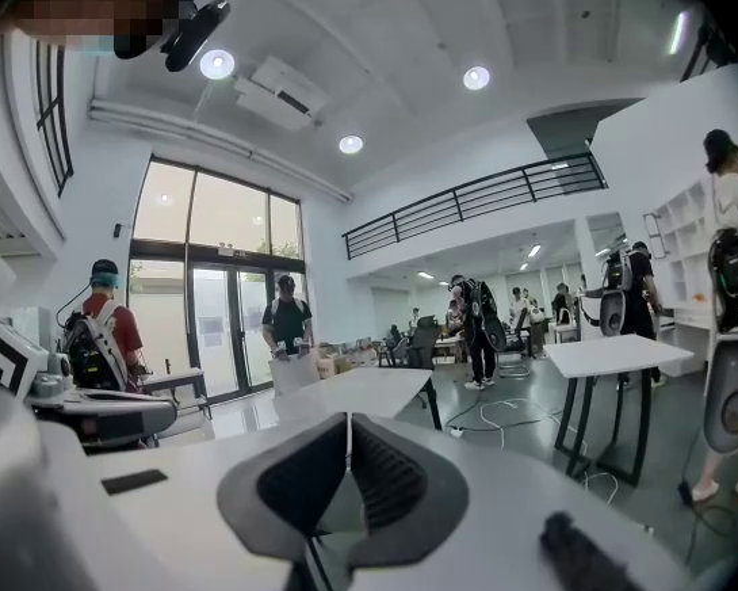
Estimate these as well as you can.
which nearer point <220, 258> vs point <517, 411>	point <517, 411>
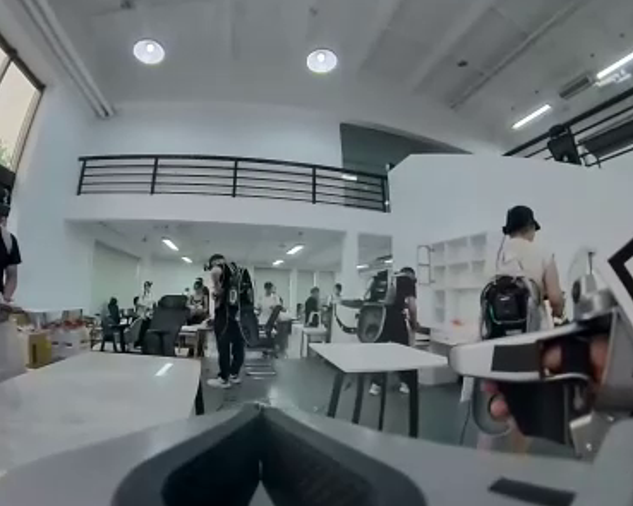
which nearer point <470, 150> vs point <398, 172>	point <398, 172>
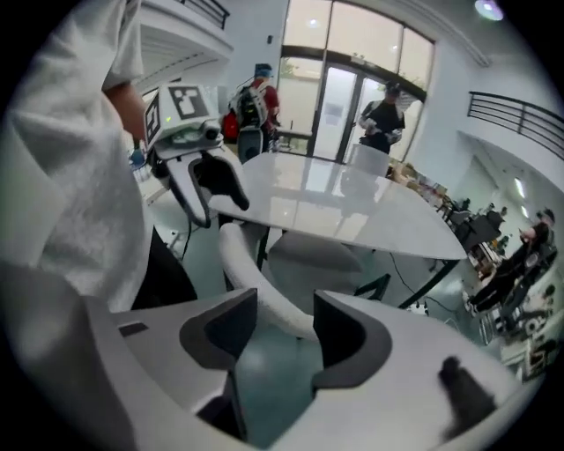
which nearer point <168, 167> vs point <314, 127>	point <168, 167>
